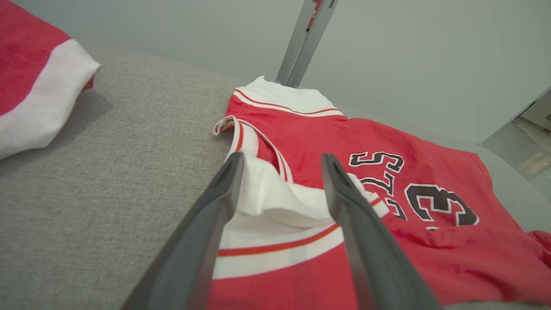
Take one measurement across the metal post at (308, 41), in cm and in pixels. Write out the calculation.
Actual span ~ 7.6 cm
Opposite edges: (292, 34), (317, 45)
Span in pixels = sqrt((317 - 292)**2 + (45 - 34)**2) = 27 px
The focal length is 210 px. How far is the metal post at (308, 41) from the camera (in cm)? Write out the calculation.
Depth = focal length * actual span / span in pixels = 210 * 7.6 / 27 = 59.1 cm
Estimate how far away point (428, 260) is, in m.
0.162
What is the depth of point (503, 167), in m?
0.456
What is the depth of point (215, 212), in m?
0.072
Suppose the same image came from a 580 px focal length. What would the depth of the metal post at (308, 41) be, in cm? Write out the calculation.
Depth = focal length * actual span / span in pixels = 580 * 7.6 / 27 = 163.3 cm
